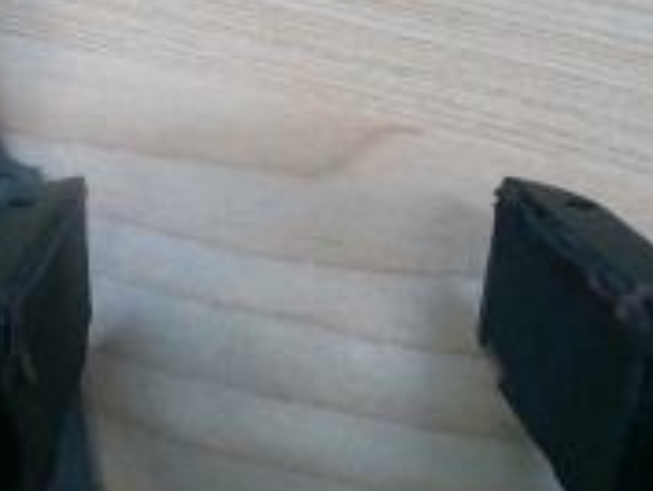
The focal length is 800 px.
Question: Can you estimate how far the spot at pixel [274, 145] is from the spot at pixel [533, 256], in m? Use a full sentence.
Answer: The real-world distance between the spot at pixel [533, 256] and the spot at pixel [274, 145] is approximately 0.054 meters.

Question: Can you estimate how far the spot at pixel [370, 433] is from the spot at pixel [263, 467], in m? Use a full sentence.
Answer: The real-world distance between the spot at pixel [263, 467] and the spot at pixel [370, 433] is approximately 0.015 meters.

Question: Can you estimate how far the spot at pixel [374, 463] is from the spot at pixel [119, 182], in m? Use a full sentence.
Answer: The real-world distance between the spot at pixel [119, 182] and the spot at pixel [374, 463] is approximately 0.056 meters.

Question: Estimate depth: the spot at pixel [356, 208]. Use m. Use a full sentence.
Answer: The spot at pixel [356, 208] sits 0.125 meters from the camera.

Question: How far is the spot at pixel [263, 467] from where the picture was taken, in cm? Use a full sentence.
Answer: From the lens, the spot at pixel [263, 467] is about 10.6 centimeters away.

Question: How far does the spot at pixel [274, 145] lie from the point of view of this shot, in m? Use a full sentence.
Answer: The distance between the lens and the spot at pixel [274, 145] is 0.129 meters.

